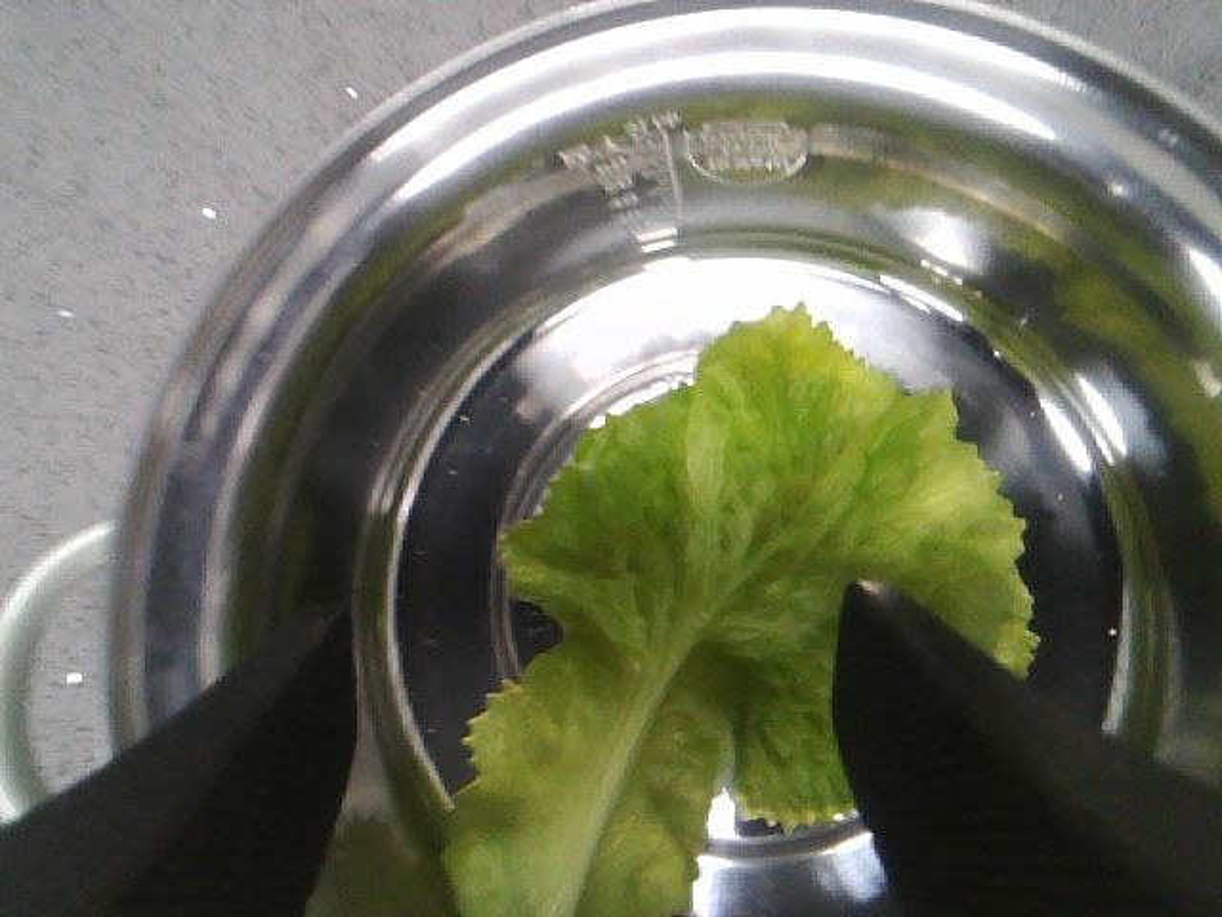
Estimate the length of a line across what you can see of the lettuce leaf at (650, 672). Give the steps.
Physical size ≈ 15.6 cm
Edges: (450, 820), (960, 443)
Size in pixels = √((960 - 450)² + (820 - 443)²) = 634 px
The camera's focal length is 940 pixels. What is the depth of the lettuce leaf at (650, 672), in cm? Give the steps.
Distance = focal length · physical size / size in pixels = 940 · 15.6 / 634 = 23.1 cm
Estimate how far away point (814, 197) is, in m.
0.23
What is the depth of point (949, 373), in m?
0.24
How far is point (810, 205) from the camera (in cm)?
23.8
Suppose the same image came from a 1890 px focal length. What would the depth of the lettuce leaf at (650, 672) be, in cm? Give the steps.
Distance = focal length · physical size / size in pixels = 1890 · 15.6 / 634 = 46.5 cm
